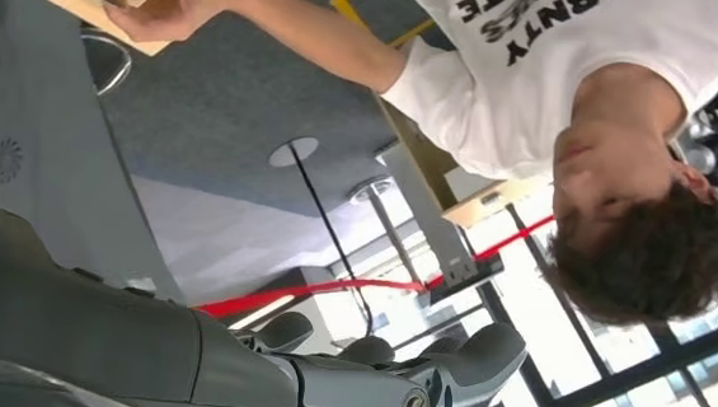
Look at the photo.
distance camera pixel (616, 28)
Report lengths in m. Somewhere near 0.737 m.
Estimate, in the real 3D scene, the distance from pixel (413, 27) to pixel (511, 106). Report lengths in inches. I get 71.9 in.
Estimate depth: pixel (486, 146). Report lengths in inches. 33.1 in from the camera.
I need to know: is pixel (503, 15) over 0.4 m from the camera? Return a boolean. True
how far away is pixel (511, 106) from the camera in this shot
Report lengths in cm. Its depth is about 80.3 cm.
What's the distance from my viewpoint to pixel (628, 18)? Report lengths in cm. 73.4 cm from the camera.
